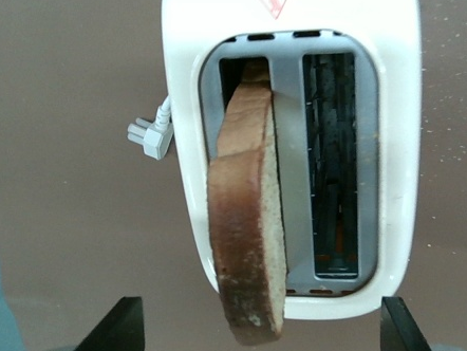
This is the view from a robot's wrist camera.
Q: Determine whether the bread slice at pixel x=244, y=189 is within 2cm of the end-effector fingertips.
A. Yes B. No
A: B.
